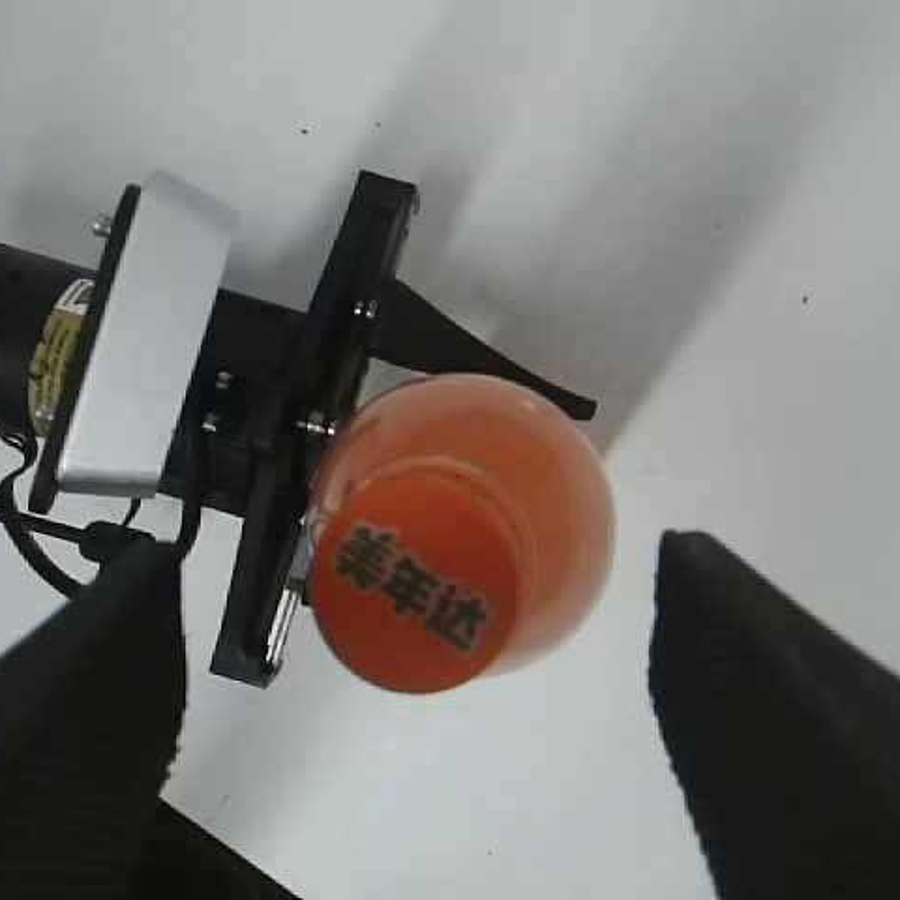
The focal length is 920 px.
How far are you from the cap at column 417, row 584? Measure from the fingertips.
0.4 centimetres
